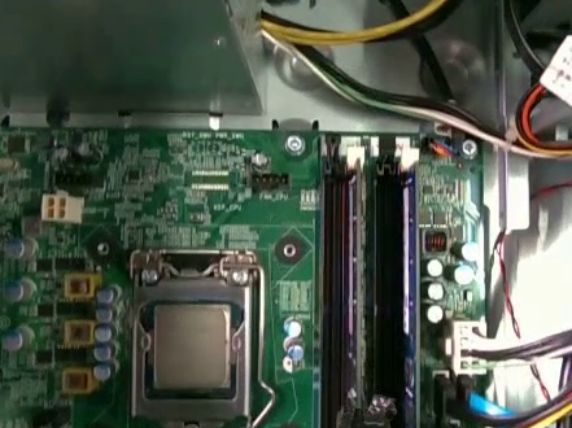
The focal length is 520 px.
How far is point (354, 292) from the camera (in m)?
0.21
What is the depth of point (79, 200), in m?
0.21
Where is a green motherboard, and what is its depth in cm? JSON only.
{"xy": [36, 183], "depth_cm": 20.8}
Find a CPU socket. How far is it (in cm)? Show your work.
Position in the image: (193, 345)
Opposite edges: (196, 252), (196, 422)
Size in pixels = 422 - 252 = 170 px
True size ≈ 6.6 cm
Depth = focal length · true size / size in pixels = 520 · 6.6 / 170 = 20.2 cm
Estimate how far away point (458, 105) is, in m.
0.21
